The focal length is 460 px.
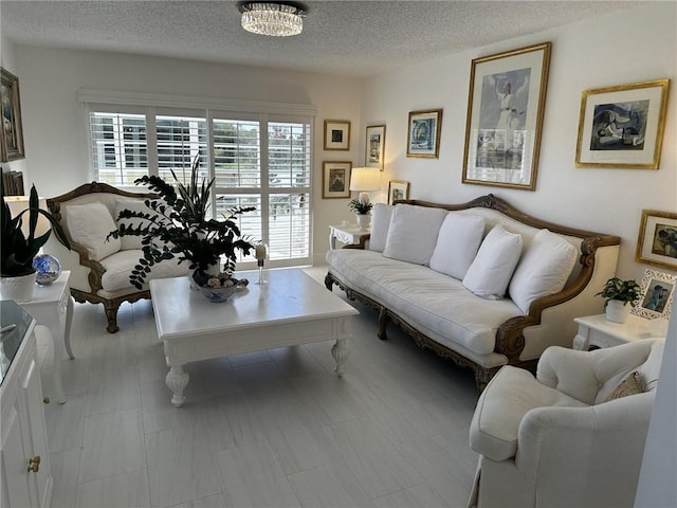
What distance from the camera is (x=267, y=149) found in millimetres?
5328

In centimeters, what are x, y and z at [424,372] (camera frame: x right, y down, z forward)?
(58, 80, 311)

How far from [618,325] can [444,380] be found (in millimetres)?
1063

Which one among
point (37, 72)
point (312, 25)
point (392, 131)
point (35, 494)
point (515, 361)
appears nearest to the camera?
point (35, 494)

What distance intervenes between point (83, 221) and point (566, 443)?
370 cm

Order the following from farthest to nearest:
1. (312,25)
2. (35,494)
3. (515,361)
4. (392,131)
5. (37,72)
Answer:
1. (392,131)
2. (37,72)
3. (312,25)
4. (515,361)
5. (35,494)

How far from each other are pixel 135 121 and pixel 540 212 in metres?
3.94

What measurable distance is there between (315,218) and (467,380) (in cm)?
327

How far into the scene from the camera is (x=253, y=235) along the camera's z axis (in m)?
5.46

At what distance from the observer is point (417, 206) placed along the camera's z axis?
4223 millimetres

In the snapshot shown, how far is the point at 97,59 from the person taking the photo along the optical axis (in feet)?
14.6

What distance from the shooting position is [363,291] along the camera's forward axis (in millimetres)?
3801

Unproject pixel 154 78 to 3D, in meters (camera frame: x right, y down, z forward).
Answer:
(-1.88, -1.79, 4.69)

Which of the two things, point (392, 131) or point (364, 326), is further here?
point (392, 131)

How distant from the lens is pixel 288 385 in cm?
285

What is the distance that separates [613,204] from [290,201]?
11.7ft

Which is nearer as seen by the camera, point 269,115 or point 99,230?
point 99,230

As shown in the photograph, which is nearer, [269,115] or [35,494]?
[35,494]

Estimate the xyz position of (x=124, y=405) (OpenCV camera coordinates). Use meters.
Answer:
(-1.20, 0.85, 2.57)

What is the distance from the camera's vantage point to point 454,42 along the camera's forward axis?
3797 millimetres

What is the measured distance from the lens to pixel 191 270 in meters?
3.00

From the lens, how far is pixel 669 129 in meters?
2.63

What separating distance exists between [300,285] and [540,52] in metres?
2.44
